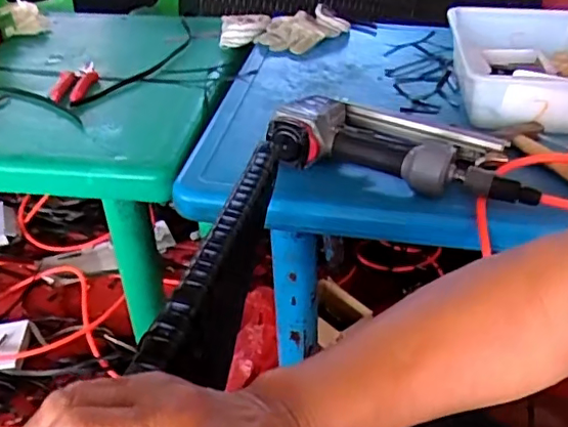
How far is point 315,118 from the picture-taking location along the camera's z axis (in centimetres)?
65.5

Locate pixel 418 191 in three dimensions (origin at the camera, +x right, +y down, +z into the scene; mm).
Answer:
(141, -22, 611)

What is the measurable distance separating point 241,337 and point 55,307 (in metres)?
0.465

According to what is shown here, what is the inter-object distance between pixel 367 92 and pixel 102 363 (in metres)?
0.650

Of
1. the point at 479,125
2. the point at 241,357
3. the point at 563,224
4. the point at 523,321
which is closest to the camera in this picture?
the point at 523,321

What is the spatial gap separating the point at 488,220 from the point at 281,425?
0.395 metres

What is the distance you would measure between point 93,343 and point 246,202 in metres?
0.790

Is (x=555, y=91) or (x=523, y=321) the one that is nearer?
(x=523, y=321)

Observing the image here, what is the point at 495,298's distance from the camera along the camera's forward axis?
0.292 meters

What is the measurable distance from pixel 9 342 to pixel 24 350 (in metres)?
0.055

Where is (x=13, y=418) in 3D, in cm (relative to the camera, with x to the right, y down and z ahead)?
(-45.8, 34.7, 99.0)

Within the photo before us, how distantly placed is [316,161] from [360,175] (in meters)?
0.052

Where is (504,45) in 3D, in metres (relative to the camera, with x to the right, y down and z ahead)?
(0.344, -0.262, 0.912)

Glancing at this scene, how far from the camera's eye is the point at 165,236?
53.40 inches

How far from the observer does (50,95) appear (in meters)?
0.856

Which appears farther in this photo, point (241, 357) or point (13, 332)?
point (13, 332)

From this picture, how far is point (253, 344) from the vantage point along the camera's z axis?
1.011 meters

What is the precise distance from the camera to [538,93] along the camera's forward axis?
0.699m

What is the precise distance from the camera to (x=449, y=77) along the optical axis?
87.9 cm

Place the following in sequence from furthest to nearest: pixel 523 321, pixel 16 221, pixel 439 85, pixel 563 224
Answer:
pixel 16 221 > pixel 439 85 > pixel 563 224 > pixel 523 321

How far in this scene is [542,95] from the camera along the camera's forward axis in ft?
2.301

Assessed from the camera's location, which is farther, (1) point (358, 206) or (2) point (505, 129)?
(2) point (505, 129)

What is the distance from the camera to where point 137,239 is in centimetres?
84.5
